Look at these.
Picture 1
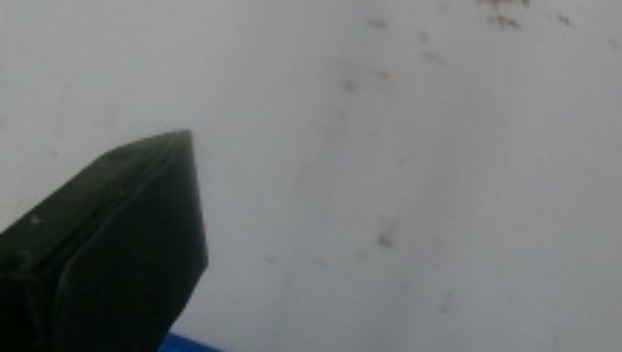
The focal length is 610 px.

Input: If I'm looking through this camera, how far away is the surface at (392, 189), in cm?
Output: 29.0 cm
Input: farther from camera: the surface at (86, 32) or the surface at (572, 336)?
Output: The surface at (86, 32)
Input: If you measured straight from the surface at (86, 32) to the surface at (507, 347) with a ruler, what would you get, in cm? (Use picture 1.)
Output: 26.1 cm
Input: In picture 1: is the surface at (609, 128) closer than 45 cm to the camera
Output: Yes
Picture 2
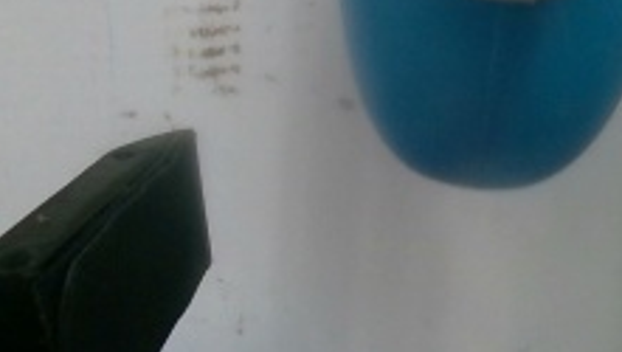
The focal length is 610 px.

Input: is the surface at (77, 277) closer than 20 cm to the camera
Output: Yes
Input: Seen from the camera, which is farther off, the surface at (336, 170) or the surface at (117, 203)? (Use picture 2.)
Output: The surface at (336, 170)
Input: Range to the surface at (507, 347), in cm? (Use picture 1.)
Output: 28.1 cm
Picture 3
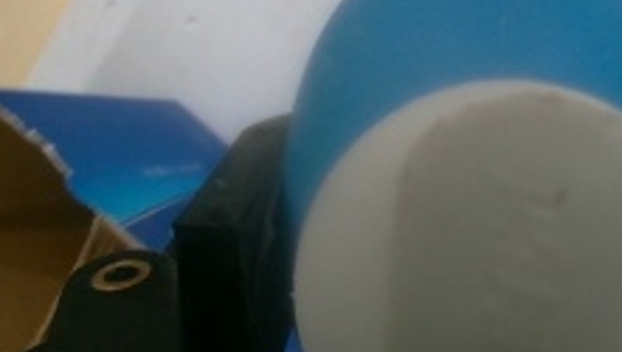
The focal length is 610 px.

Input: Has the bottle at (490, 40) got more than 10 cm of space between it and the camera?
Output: No
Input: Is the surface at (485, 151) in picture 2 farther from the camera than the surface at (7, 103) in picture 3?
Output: No
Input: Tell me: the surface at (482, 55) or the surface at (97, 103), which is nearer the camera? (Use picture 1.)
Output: The surface at (482, 55)
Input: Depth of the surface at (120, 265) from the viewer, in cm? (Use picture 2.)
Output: 7.9 cm
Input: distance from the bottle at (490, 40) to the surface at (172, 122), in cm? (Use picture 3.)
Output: 37.0 cm
